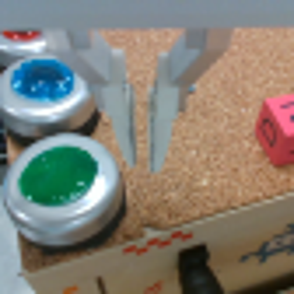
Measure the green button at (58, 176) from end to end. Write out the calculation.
Real size ≈ 3.9 cm
Edges: (22, 176), (92, 176)
Size in the image = 92 - 22 = 70 px
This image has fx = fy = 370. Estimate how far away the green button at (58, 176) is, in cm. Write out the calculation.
Distance from the camera = focal length * real size / size in the image = 370 * 3.9 / 70 = 20.6 cm
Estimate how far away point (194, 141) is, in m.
0.27
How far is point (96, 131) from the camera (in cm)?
27.7
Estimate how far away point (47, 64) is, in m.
0.26
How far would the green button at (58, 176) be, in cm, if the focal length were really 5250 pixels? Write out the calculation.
Distance from the camera = focal length * real size / size in the image = 5250 * 3.9 / 70 = 292.5 cm
